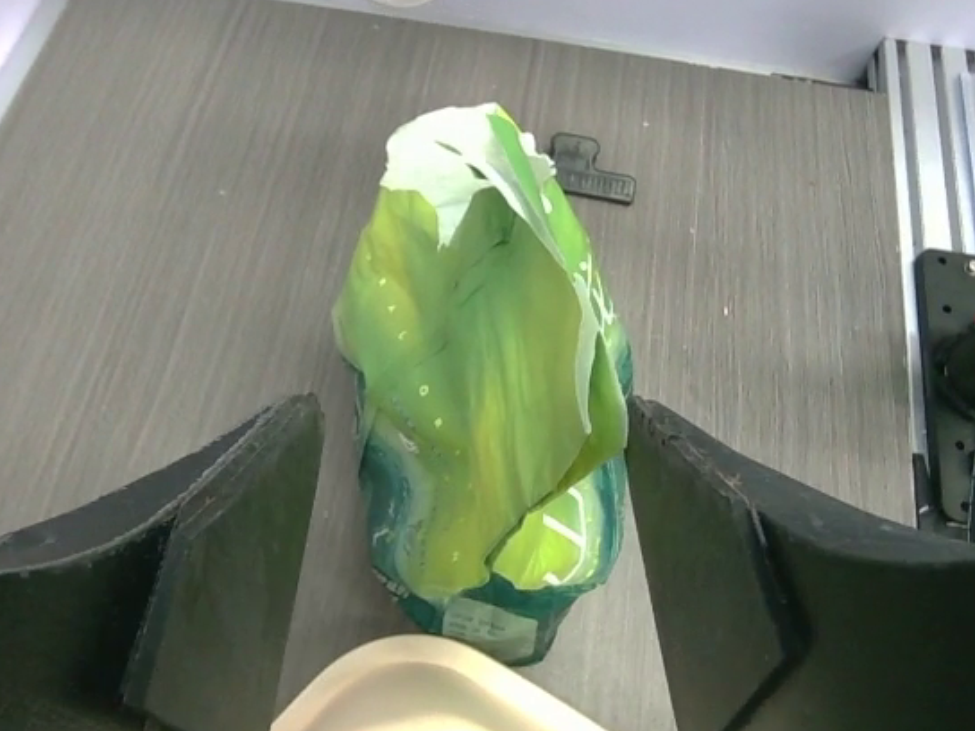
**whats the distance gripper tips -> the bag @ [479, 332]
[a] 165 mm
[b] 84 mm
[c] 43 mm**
b

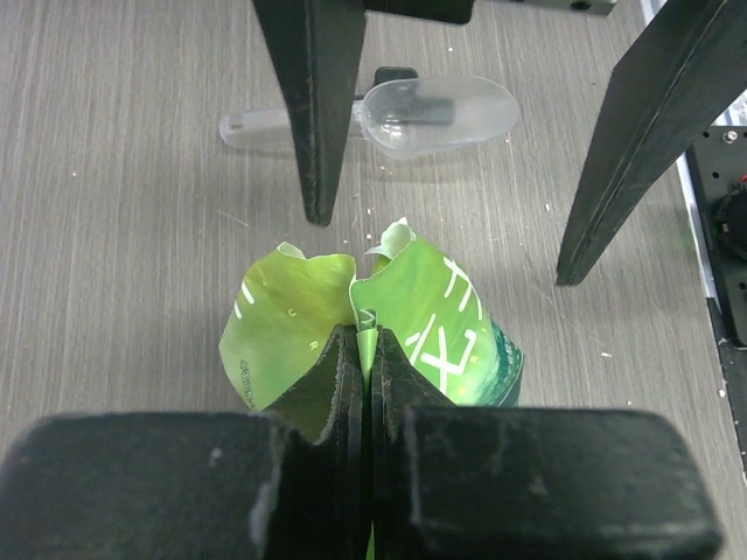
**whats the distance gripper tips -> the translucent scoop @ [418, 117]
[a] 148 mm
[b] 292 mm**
b

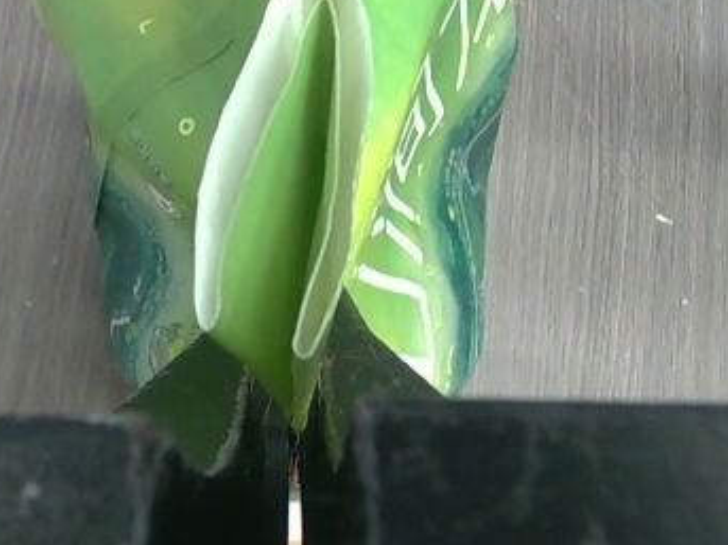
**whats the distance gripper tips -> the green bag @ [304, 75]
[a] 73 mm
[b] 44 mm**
b

